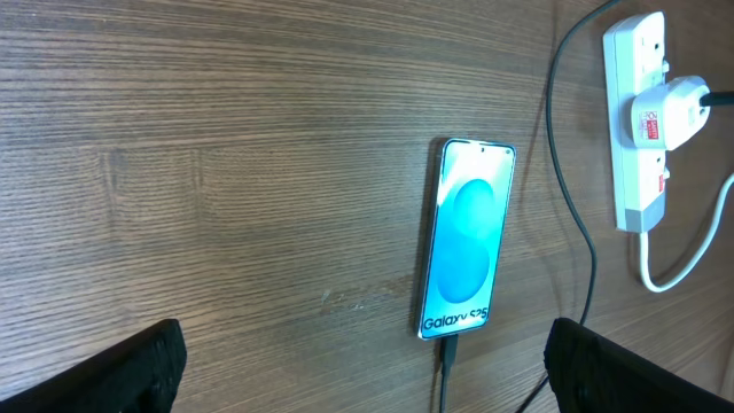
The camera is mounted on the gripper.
Ranking the spot at pixel (x=33, y=325) and the spot at pixel (x=181, y=381) by depth, the farther comes out as the spot at pixel (x=181, y=381).
The spot at pixel (x=471, y=267) lies at roughly 279 mm from the camera.
The distance from the camera to the spot at pixel (x=284, y=312) exceeds that to the spot at pixel (x=148, y=18) by 60 mm.
